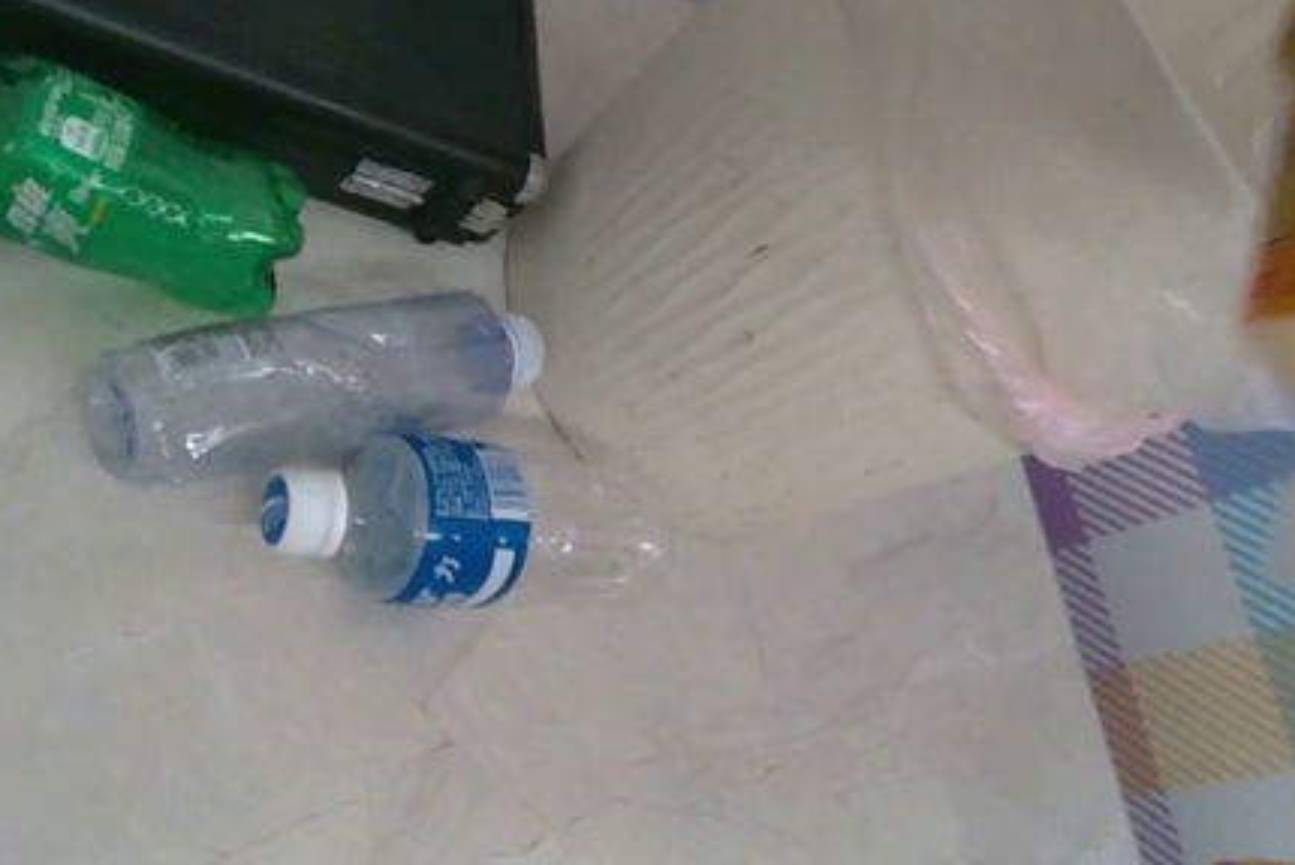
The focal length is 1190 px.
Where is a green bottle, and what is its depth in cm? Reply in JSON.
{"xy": [28, 149], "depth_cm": 37.1}
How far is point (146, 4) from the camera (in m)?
0.405
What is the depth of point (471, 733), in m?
0.465
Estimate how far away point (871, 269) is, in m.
0.401
